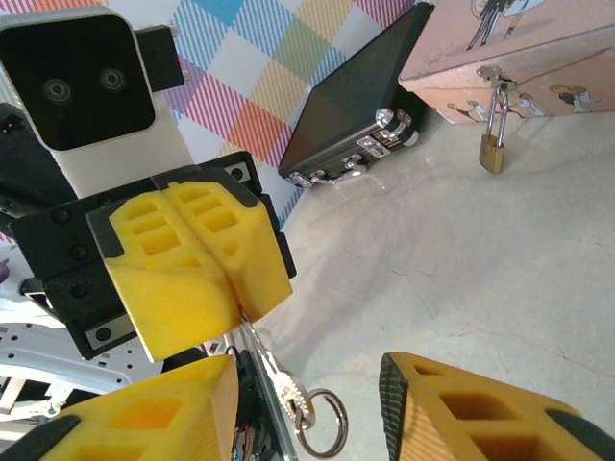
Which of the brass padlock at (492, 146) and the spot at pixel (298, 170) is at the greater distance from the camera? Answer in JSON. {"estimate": "spot at pixel (298, 170)"}
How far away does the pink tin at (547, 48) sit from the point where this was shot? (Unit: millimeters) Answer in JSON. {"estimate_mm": 256}
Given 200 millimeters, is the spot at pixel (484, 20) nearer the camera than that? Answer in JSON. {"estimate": false}
